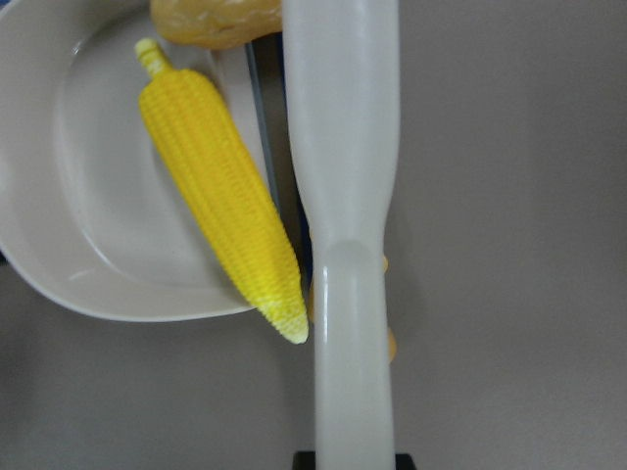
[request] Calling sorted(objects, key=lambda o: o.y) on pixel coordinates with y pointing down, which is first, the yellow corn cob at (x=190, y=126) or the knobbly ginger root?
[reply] the knobbly ginger root
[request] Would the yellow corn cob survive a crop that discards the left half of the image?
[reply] no
